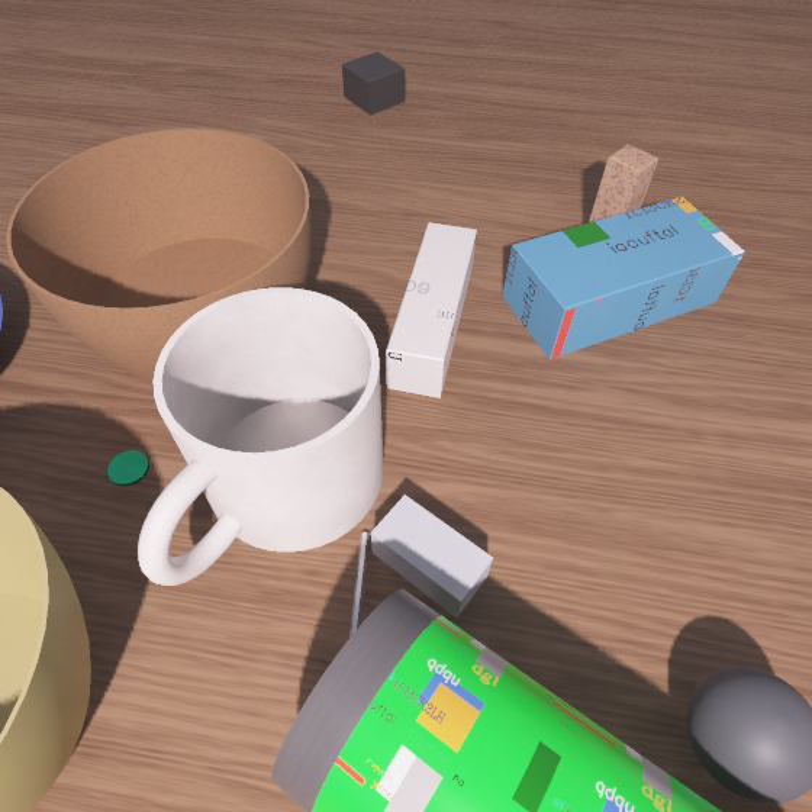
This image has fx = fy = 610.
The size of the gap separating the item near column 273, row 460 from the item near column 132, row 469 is 2.7 centimeters.
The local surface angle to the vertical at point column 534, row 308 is 0°.
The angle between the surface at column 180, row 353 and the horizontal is 90°.
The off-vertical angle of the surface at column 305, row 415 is 90°.
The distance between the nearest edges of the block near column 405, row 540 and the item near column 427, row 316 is 6.7 centimeters.
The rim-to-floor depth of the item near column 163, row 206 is 6.2 centimeters.
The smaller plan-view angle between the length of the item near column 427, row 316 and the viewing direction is 12°.
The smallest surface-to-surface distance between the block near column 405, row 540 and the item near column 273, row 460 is 1.4 centimeters.
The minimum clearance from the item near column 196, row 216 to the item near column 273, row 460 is 1.1 centimeters.
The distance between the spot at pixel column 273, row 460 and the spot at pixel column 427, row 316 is 12.9 centimeters.
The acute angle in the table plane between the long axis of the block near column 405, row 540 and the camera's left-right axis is 38°.
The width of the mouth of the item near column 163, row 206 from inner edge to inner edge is 13.3 centimeters.
